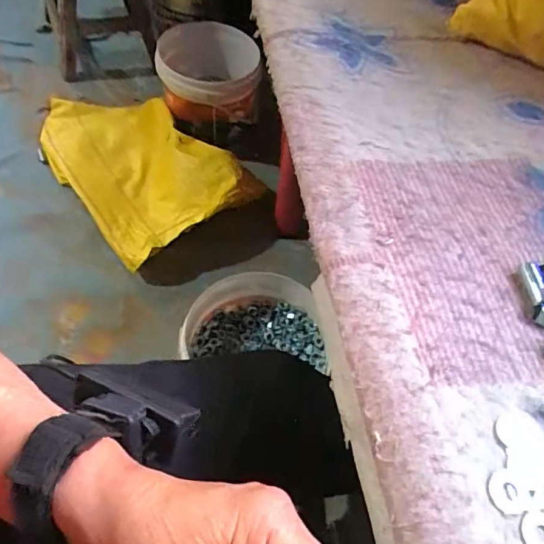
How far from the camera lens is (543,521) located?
25.0cm

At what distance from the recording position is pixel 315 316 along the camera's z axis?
2.371 ft

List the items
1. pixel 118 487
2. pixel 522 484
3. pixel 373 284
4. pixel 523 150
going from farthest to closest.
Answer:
pixel 523 150
pixel 373 284
pixel 522 484
pixel 118 487

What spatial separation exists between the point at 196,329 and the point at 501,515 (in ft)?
1.659

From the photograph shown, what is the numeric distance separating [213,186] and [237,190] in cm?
4.7

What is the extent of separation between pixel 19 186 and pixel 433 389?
36.95 inches

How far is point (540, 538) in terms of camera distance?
0.244 meters

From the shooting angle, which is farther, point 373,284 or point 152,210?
point 152,210

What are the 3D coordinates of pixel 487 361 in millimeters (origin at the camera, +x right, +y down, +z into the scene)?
(137, 57, 303)

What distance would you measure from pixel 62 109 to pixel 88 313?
1.546 feet

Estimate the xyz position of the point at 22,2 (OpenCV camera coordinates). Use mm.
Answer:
(-590, -639, 1211)

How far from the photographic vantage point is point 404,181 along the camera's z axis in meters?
0.392

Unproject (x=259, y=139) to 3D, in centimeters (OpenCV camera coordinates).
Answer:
(-2.6, -27.6, 103.1)

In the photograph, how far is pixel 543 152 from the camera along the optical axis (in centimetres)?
42.3

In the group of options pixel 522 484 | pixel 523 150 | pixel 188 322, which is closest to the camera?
pixel 522 484

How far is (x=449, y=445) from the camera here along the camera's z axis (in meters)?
0.262

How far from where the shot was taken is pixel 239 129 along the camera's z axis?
1023 mm

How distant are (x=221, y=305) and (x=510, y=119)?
453 millimetres

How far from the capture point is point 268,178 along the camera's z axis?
1089mm

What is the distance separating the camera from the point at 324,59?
46.6 centimetres

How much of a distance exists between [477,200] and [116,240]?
66.8cm

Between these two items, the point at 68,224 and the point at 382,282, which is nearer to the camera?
the point at 382,282

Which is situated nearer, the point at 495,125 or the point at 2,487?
the point at 2,487
